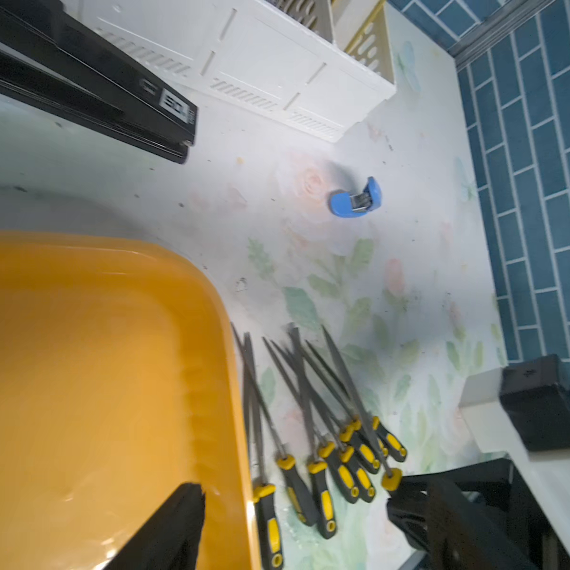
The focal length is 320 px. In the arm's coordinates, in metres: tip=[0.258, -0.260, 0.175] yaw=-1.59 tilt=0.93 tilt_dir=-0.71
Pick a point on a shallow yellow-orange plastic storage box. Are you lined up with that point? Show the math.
Shallow yellow-orange plastic storage box: pixel (78, 335)
Going straight down, the gripper lands at: (157, 422)
Error right in the image ≈ -0.050 m
Error up in the image ≈ 0.052 m
Image right, in the arm's axes = (cos(yaw), sin(yaw)) = (cos(-1.59), sin(-1.59)) = (-0.019, -1.000)
Image up, in the arm's axes = (-sin(yaw), cos(yaw)) = (1.000, -0.019)
Move = error right × image right + error up × image up = -0.050 × (-0.019, -1.000) + 0.052 × (1.000, -0.019) = (0.053, 0.049) m
Target = tip + move = (0.258, -0.260) + (0.053, 0.049) = (0.311, -0.211) m
Distance to move = √(0.053² + 0.049²) = 0.072 m
Lined up (within 0.02 m)? 0.072 ≥ 0.02, so no
